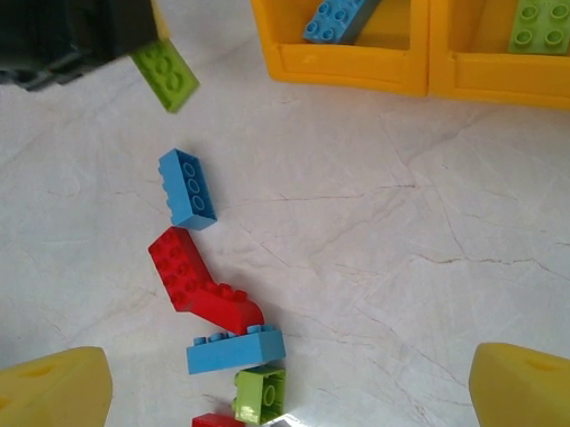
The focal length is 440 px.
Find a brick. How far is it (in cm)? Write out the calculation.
Position in the image: (164, 71)
Edge pixels: (149, 86), (186, 61)
Span in the image = sqrt((186 - 149)^2 + (86 - 61)^2) = 45 px
Actual span: about 3.4 cm
Distance from the camera = focal length * actual span / span in the image = 440 * 3.4 / 45 = 33.2 cm
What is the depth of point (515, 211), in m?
0.261
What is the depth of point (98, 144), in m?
0.463
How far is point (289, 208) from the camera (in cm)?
33.6
